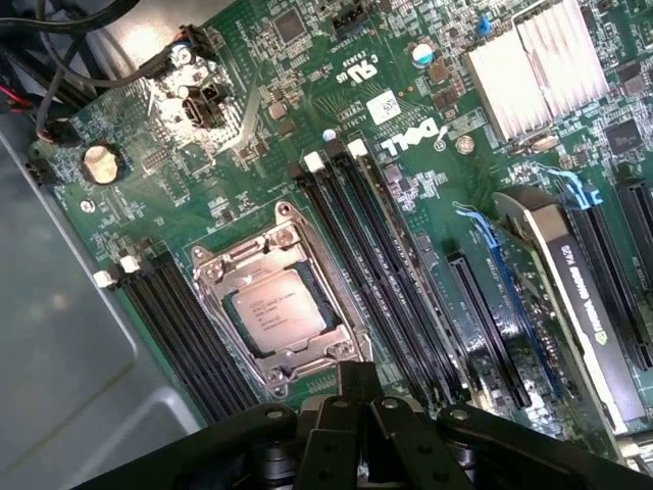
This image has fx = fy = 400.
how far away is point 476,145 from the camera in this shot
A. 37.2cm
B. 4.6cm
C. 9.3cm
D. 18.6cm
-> D. 18.6cm
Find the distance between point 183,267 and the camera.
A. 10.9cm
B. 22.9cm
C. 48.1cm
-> B. 22.9cm
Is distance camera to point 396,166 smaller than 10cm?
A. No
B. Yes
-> A. No
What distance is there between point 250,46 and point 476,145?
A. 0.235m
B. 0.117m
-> B. 0.117m
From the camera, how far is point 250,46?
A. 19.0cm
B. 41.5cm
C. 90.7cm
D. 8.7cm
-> A. 19.0cm
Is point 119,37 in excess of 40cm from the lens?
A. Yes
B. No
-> B. No
